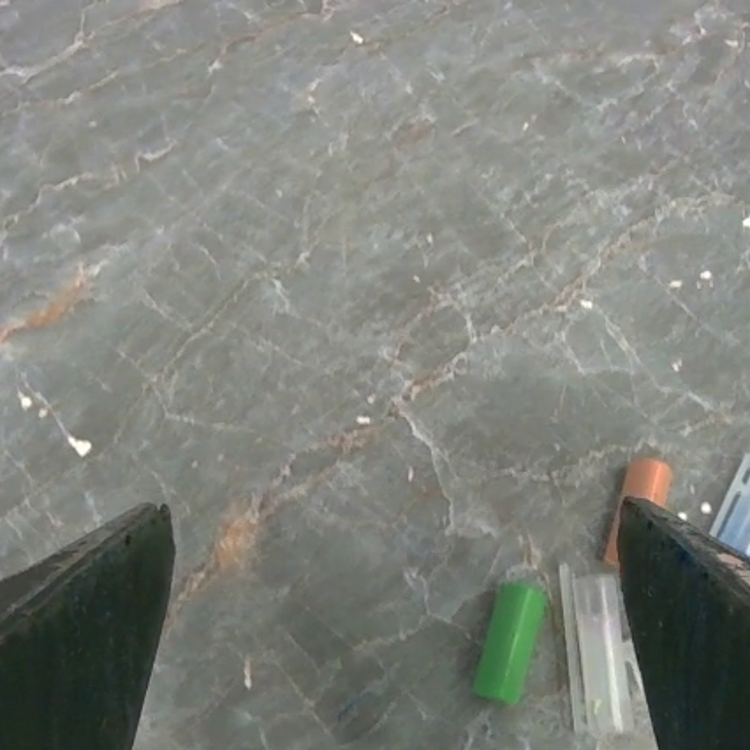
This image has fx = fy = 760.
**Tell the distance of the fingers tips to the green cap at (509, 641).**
~68 millimeters.

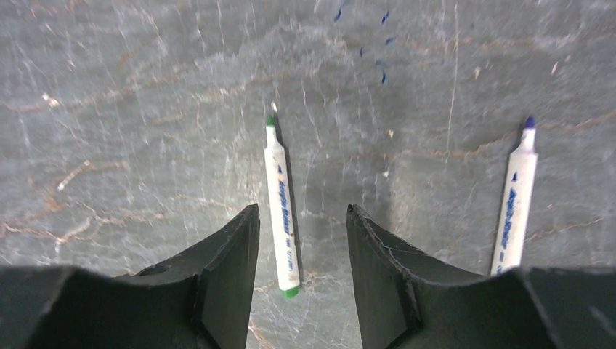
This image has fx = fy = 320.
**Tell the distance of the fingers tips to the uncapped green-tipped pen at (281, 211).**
~45 millimeters.

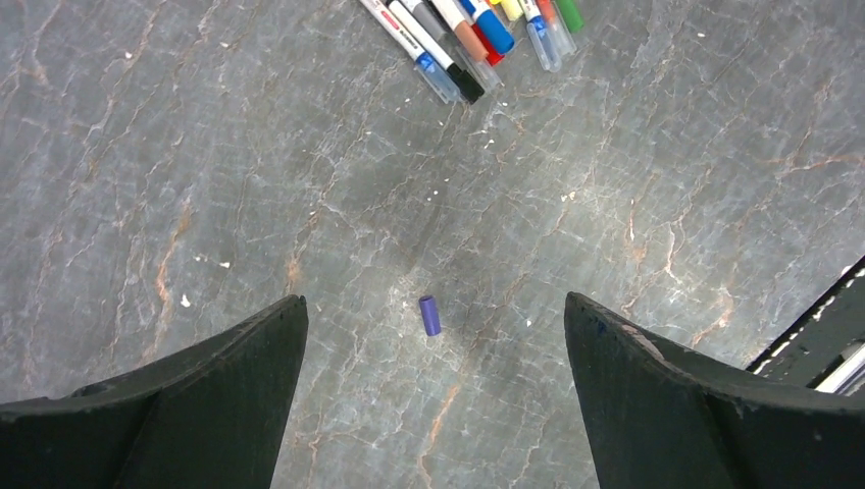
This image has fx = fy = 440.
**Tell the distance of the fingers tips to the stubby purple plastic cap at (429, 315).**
~215 millimeters.

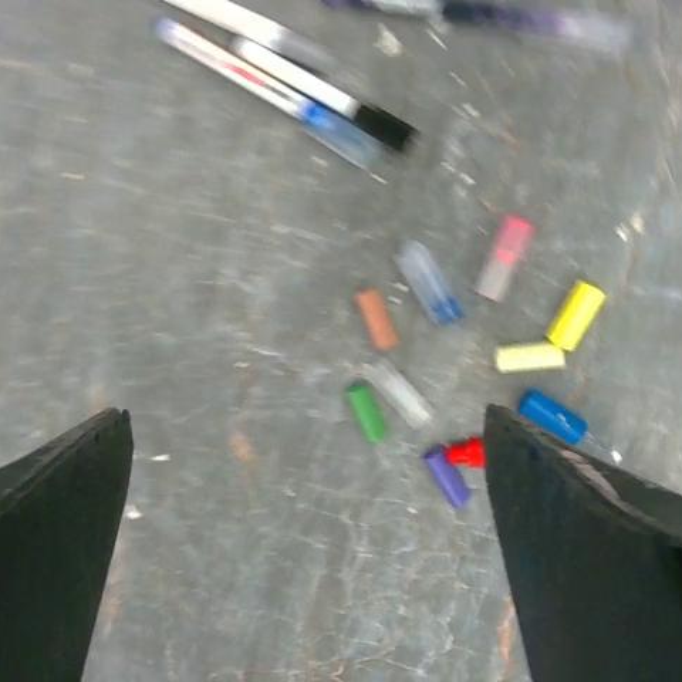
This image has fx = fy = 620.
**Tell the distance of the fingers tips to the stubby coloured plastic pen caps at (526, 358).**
~178 millimeters.

